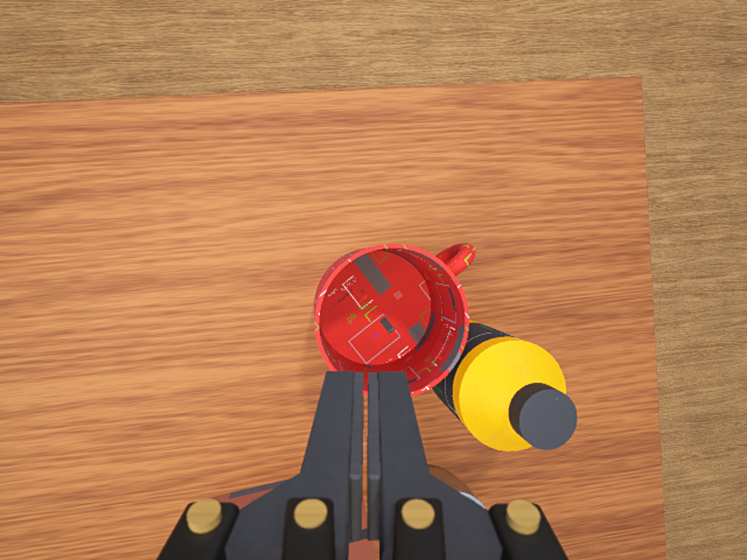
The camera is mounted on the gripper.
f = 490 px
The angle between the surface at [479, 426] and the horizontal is 54 deg.
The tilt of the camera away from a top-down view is 8 deg.
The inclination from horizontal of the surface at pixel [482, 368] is 54 deg.
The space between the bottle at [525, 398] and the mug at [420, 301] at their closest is 4 millimeters.
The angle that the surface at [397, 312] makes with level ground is 0 deg.
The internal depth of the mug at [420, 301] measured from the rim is 79 millimeters.
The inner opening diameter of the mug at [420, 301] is 84 millimeters.
